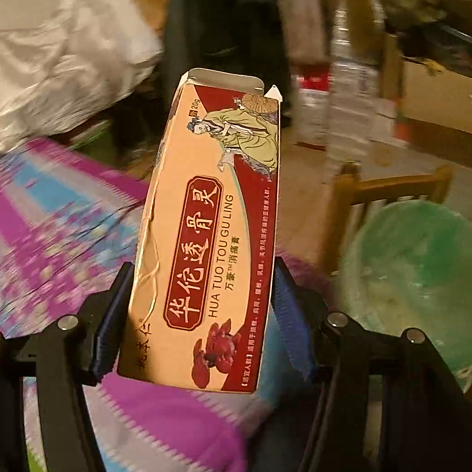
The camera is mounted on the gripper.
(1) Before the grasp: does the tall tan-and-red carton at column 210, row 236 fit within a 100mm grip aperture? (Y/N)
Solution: Y.
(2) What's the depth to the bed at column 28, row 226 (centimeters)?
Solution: Approx. 48cm.
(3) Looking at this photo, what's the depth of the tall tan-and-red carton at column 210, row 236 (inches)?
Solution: Approx. 4in.
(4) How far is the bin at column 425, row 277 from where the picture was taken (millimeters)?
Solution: Approx. 358mm.
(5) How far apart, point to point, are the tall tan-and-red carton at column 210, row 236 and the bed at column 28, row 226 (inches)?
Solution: Approx. 20in.
